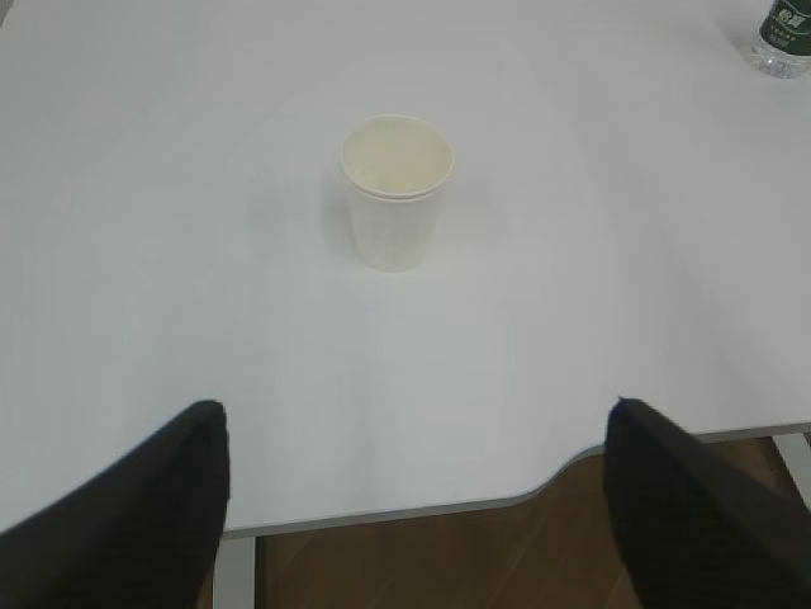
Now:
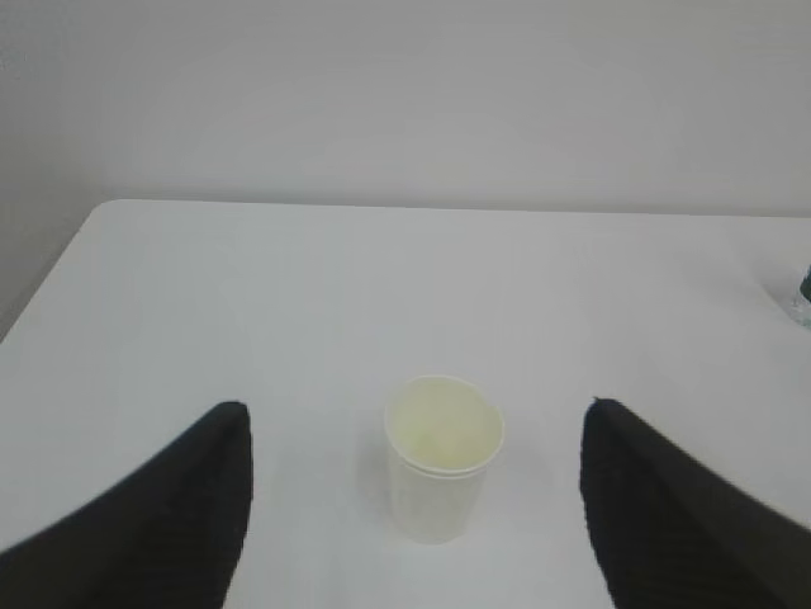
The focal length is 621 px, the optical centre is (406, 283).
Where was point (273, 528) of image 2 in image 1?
[247, 266]
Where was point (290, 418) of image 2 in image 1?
[254, 174]
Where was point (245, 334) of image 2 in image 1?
[200, 99]
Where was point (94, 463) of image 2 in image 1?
[68, 219]
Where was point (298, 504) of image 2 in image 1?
[269, 246]
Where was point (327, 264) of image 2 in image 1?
[279, 27]
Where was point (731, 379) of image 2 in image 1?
[681, 123]
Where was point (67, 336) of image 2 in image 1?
[18, 107]
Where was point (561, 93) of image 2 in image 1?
out of view
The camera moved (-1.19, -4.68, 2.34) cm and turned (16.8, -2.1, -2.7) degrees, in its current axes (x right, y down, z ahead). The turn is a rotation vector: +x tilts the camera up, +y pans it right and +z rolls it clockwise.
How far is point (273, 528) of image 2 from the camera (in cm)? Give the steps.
In image 1: (247, 266)
Lens distortion: small
Corrected for the turn = (247, 266) rotated by (-16.8, 2.1, 2.7) degrees = (263, 444)
Parallax in y = 444 - 528 = -84 px
Pixels from centre = 444 - 283 = 161 px
Depth = (focal length * move down - pixels from centre * move ahead) / parallax = (621 * (-4.68) - 161 * 2.34) / (-84) = (-2906.28 - 376.74) / (-84) = -3283.02 / (-84) = 39.1 cm
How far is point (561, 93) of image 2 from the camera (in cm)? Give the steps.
In image 1: out of view, so can't triangulate
Estimated depth ≈ 68.1 cm
